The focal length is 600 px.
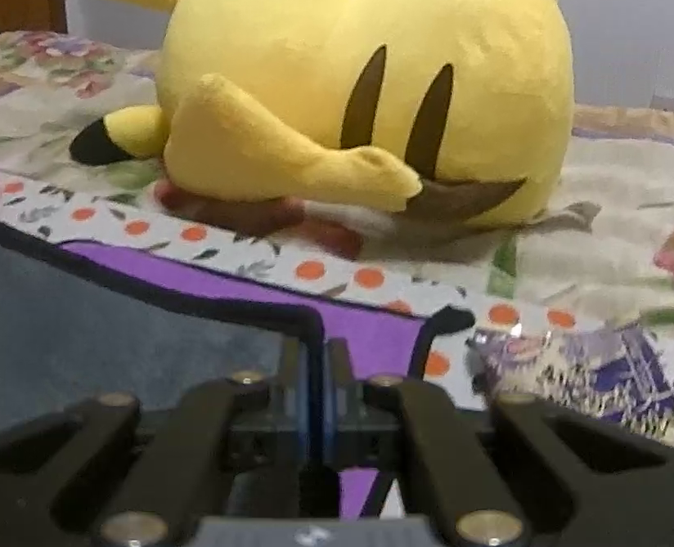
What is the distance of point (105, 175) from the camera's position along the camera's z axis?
572mm

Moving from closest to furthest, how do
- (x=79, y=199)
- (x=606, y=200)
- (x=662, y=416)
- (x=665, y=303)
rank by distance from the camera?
(x=662, y=416)
(x=665, y=303)
(x=79, y=199)
(x=606, y=200)

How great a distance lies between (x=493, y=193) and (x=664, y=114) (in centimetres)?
42.6

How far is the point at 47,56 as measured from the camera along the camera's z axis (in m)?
0.838

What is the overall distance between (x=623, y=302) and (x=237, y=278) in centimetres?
29.1

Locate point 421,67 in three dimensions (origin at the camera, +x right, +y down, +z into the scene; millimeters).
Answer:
(66, -157, 443)

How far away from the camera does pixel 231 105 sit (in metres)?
0.416

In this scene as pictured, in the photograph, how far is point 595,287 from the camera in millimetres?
454

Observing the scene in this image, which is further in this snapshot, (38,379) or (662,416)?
(662,416)

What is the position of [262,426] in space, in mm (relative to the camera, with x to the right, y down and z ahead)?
(-12, 24, 93)

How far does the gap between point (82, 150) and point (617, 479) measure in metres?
0.642

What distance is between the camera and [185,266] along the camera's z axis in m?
0.418

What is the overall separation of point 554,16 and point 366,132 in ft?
0.600

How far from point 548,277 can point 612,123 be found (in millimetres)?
348

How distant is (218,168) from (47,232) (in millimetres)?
153

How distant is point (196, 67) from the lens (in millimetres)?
484

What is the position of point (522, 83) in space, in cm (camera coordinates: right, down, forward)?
(13.9, -13.9, 42.1)

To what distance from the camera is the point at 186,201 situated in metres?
0.536

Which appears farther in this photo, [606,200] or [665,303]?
[606,200]

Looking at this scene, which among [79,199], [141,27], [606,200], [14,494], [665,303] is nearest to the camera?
[14,494]

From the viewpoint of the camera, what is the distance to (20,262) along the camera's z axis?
17.7 centimetres

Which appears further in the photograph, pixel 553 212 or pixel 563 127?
pixel 553 212

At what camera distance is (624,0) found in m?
1.250
